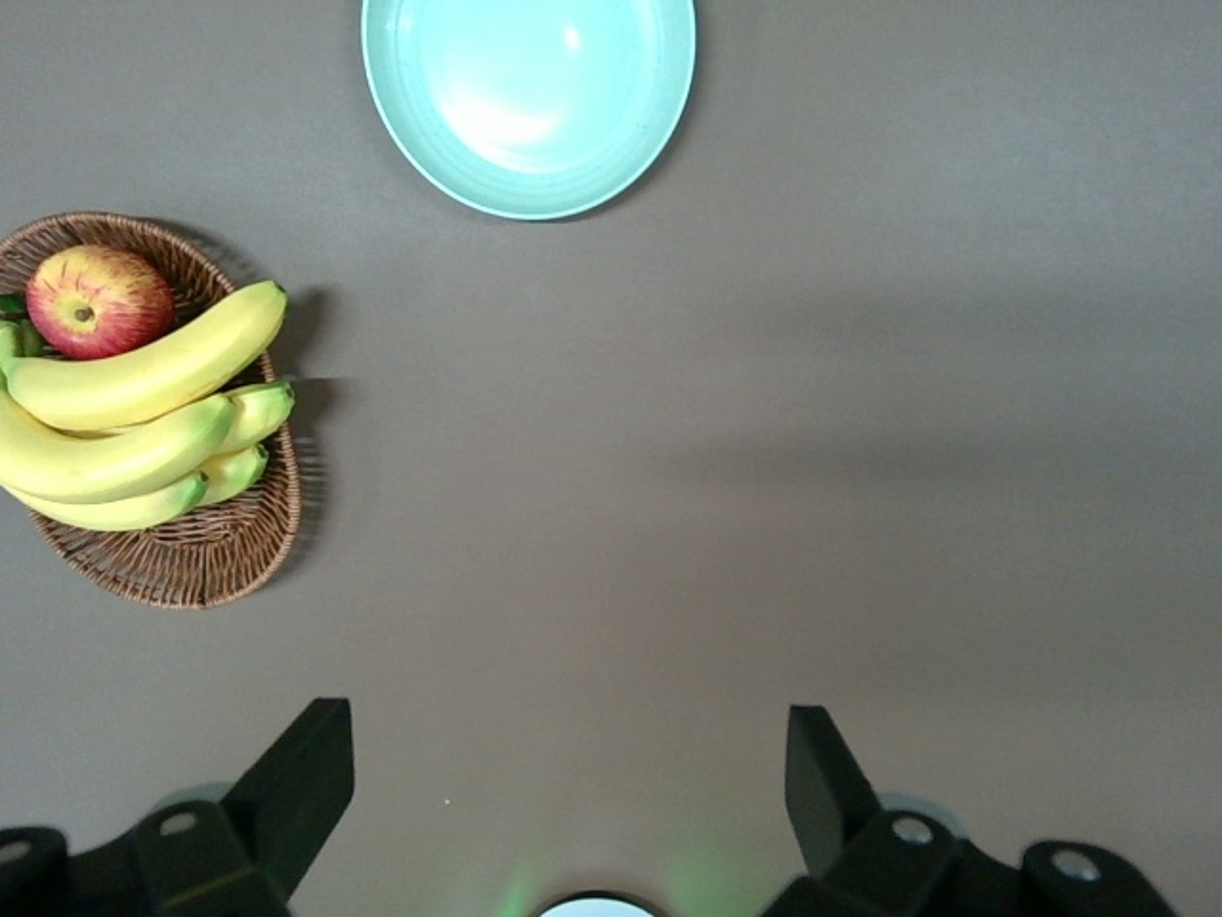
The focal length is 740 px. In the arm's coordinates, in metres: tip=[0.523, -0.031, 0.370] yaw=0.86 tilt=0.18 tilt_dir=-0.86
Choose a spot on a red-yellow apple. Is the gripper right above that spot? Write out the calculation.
Red-yellow apple: pixel (100, 300)
Spot straight below the gripper: (615, 417)
Gap right in the picture ≈ -0.306 m
Gap up in the picture ≈ 0.090 m
Picture right, in the arm's axes = (cos(yaw), sin(yaw)) = (cos(0.86), sin(0.86)) = (0.652, 0.758)
Picture up, in the arm's axes = (-sin(yaw), cos(yaw)) = (-0.758, 0.652)
Move = gap right * picture right + gap up * picture up = -0.306 * (0.652, 0.758) + 0.090 * (-0.758, 0.652) = (-0.268, -0.173) m
Goal = tip + move = (0.523, -0.031) + (-0.268, -0.173) = (0.255, -0.204) m
Length of the move = sqrt((-0.268)^2 + (-0.173)^2) = 0.319 m
Lined up (within 0.02 m)? 0.319 >= 0.02, so no
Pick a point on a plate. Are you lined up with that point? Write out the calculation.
Plate: pixel (531, 106)
Spot straight below the gripper: (615, 417)
Gap right in the picture ≈ -0.049 m
Gap up in the picture ≈ 0.202 m
Picture right, in the arm's axes = (cos(yaw), sin(yaw)) = (cos(0.86), sin(0.86)) = (0.652, 0.758)
Picture up, in the arm's axes = (-sin(yaw), cos(yaw)) = (-0.758, 0.652)
Move = gap right * picture right + gap up * picture up = -0.049 * (0.652, 0.758) + 0.202 * (-0.758, 0.652) = (-0.185, 0.095) m
Goal = tip + move = (0.523, -0.031) + (-0.185, 0.095) = (0.338, 0.064) m
Length of the move = sqrt((-0.185)^2 + 0.095^2) = 0.208 m
Lined up (within 0.02 m)? 0.208 >= 0.02, so no
